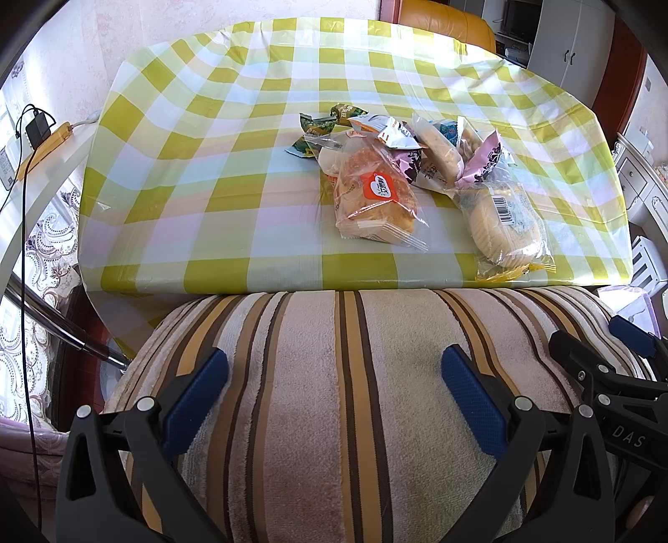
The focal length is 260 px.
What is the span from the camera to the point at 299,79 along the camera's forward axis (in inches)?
15.97

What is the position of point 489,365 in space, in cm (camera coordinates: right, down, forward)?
(7.7, 4.4, 10.6)

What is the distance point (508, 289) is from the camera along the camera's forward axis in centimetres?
17.6

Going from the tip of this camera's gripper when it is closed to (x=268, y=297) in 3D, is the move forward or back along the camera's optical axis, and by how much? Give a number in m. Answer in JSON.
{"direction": "forward", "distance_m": 0.033}

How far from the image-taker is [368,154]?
0.191 meters

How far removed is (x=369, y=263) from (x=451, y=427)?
13.6 cm

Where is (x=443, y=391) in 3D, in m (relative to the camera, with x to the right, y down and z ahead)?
(0.046, 0.049, 0.096)

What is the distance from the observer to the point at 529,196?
10.49 inches

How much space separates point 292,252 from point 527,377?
0.181m

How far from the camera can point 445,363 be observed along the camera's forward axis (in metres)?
0.101

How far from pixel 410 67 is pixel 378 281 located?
566 mm

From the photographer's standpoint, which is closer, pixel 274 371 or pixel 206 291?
pixel 274 371

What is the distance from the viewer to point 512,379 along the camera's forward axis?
9.7 cm

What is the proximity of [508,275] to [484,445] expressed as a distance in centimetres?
16.7

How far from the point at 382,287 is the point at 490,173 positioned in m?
0.172

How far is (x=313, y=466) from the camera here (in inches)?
2.86

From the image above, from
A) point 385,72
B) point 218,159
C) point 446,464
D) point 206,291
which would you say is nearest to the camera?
point 446,464

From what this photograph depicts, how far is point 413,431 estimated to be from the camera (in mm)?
83

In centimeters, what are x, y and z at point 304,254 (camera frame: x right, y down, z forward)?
(-2.4, -1.8, 19.9)

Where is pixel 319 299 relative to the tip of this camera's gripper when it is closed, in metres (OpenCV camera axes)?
(-0.009, -0.022, 0.022)

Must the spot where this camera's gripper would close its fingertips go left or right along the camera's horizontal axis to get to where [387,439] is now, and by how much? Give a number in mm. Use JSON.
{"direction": "right", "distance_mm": 20}

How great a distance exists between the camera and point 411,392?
0.097 m

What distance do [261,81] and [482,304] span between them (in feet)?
1.758

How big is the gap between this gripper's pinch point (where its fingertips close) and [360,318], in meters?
0.020

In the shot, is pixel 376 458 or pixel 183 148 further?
pixel 183 148

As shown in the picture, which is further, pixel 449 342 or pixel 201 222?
pixel 201 222

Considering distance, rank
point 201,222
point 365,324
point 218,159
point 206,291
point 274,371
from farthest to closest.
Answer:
1. point 218,159
2. point 201,222
3. point 206,291
4. point 365,324
5. point 274,371
